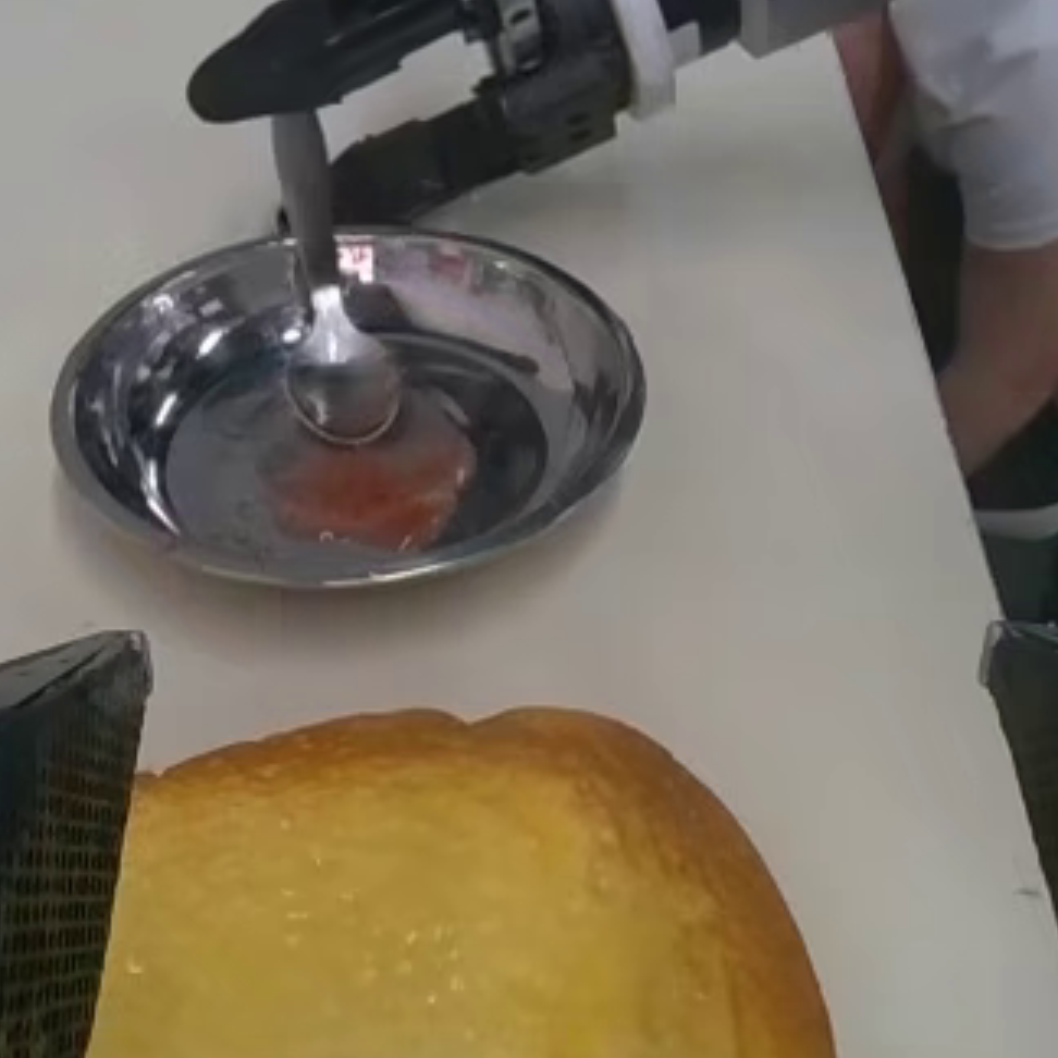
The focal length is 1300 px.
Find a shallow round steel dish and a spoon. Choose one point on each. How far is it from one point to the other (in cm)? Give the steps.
Shallow round steel dish: pixel (171, 416), depth ≈ 31.9 cm
Spoon: pixel (344, 370), depth ≈ 32.5 cm
Offset across the image ≈ 4.4 cm
Depth offset = 32.5 - 31.9 = 0.6 cm
Distance = √(offset across the image² + depth offset²) = √(4.4² + 0.6²) = 4.4 cm
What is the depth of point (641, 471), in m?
0.308
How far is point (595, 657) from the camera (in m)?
0.267
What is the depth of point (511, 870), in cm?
20.0
